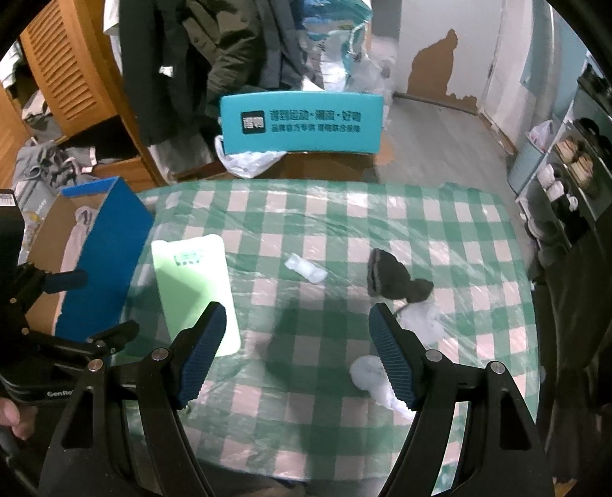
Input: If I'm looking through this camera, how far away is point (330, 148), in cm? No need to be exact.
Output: 49
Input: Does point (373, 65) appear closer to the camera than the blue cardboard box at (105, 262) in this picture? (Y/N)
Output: N
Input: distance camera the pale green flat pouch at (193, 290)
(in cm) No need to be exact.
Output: 29
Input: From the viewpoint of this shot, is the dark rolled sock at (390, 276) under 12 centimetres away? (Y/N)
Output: N
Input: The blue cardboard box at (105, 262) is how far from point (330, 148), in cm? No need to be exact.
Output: 47
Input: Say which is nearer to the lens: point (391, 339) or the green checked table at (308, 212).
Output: point (391, 339)
